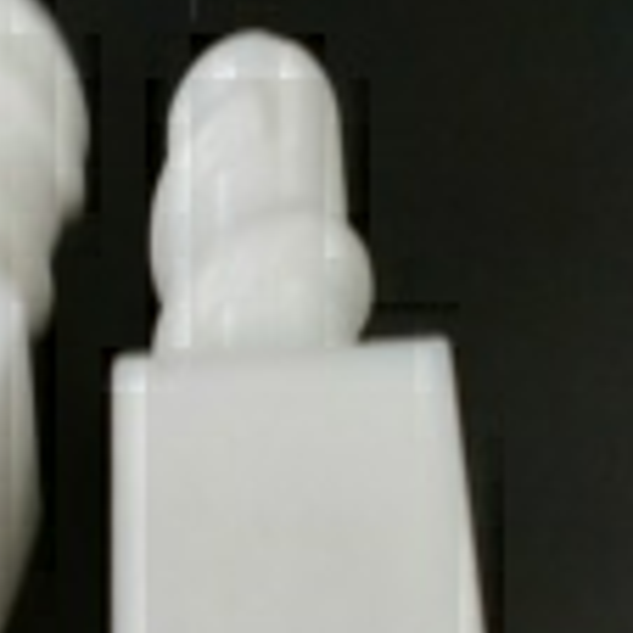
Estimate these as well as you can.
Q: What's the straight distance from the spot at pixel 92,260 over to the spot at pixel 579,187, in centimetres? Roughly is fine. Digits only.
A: 8
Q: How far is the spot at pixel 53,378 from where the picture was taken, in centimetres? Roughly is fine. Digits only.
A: 12
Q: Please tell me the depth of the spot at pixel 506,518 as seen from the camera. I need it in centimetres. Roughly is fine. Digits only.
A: 13
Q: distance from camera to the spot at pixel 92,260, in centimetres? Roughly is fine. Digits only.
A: 13
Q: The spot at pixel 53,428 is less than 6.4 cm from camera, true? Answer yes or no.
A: no
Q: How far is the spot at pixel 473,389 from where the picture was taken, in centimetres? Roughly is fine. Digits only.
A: 14
